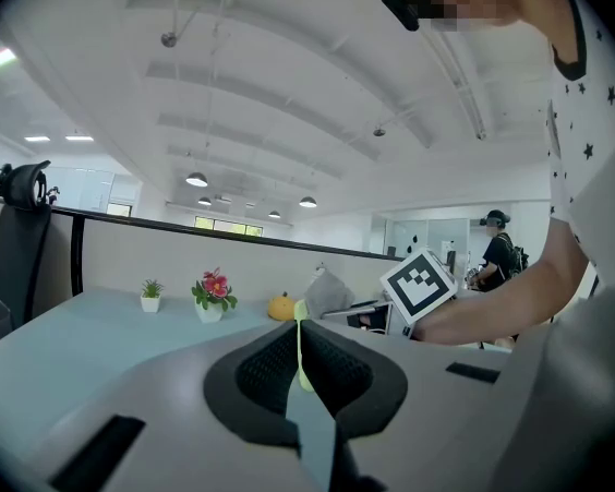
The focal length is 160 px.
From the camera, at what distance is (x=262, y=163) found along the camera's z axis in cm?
455.1

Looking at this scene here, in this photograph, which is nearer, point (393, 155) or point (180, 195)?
point (393, 155)

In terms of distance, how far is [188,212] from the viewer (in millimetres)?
4778

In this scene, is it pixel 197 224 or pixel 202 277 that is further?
pixel 197 224

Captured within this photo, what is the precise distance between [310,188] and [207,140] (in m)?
3.585

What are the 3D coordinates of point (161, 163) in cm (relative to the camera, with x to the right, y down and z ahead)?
(-431.1, -247.9, 353.2)

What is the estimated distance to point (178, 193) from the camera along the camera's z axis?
4.610m

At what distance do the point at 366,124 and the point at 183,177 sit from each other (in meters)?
5.821

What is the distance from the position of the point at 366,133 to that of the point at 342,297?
4.117 m

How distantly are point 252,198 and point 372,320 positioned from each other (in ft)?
20.345

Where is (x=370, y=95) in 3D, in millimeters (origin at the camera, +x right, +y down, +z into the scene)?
(1121, -2557, 2138)

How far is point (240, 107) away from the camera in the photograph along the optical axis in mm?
2583

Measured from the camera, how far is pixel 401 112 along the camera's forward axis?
2.072 metres

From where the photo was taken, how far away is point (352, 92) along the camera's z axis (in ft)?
7.109

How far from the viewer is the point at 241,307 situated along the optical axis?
0.541 m

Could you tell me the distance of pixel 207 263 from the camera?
526mm

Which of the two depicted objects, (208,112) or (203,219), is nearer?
(208,112)

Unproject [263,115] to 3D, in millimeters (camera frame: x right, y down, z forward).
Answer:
(-897, -2779, 2843)

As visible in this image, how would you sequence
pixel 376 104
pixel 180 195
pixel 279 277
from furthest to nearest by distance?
pixel 180 195, pixel 376 104, pixel 279 277

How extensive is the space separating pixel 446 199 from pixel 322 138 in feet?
10.439

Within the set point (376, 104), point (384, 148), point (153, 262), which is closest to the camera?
point (153, 262)

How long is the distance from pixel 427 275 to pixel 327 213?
5644 millimetres

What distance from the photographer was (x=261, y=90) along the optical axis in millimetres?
2278
